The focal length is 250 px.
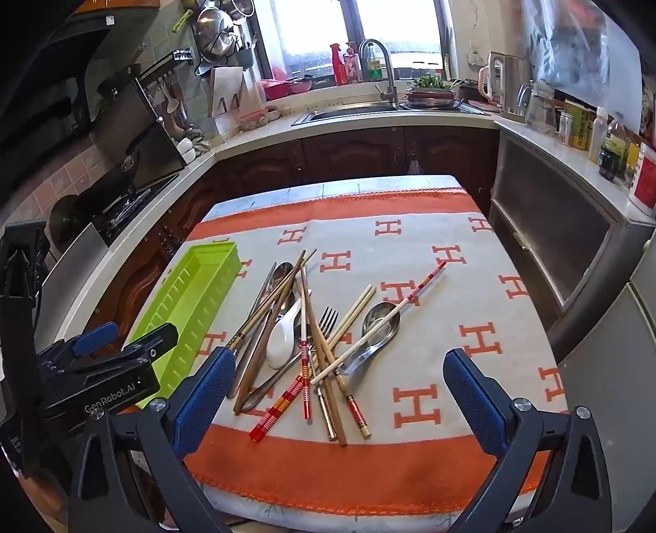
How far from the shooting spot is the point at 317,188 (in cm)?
58.8

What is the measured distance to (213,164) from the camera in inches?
31.49

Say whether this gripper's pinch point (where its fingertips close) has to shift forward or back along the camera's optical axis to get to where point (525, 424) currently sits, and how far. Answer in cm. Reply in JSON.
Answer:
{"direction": "back", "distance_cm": 7.7}

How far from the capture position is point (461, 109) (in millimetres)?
779

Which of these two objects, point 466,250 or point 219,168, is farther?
point 219,168

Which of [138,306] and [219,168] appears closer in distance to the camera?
[138,306]

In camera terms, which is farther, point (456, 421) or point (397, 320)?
point (397, 320)

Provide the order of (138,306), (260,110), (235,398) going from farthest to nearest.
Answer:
1. (260,110)
2. (138,306)
3. (235,398)

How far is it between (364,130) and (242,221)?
0.539 meters

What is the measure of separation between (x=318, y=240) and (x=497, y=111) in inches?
41.45

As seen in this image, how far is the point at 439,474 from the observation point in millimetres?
166

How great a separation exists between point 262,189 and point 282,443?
92.3 centimetres

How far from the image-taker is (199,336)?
0.309m

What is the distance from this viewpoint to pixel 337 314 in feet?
1.037

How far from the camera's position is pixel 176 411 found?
61mm

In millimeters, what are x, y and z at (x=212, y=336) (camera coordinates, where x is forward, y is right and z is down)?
(321, -182, 78)

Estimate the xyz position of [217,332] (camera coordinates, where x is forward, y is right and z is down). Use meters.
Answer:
(0.325, -0.175, 0.072)

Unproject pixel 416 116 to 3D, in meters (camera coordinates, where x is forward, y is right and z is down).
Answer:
(0.696, 0.262, -0.567)

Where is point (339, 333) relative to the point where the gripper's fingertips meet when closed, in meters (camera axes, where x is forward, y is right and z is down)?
(0.162, -0.001, 0.024)

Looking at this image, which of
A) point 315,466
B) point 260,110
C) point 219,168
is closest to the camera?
point 315,466

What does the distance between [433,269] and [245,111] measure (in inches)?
49.71

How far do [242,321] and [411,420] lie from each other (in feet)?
0.827

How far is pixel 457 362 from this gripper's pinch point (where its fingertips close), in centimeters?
6.0

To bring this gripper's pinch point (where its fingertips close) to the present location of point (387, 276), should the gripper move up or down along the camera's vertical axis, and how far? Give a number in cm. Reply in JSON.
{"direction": "up", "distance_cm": 4.4}

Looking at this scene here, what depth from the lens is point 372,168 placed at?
85.6 centimetres

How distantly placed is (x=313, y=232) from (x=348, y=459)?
0.368 m

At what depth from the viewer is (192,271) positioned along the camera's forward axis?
0.416m
